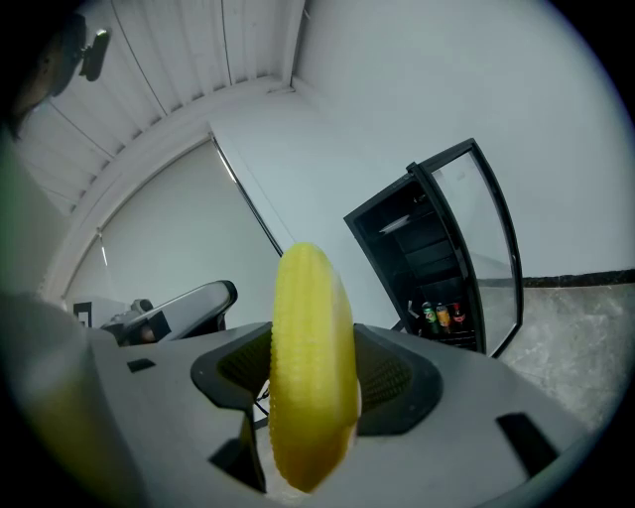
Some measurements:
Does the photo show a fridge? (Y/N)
Y.
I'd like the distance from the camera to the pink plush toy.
Not in view.
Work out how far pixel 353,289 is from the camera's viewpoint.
1.095 m.
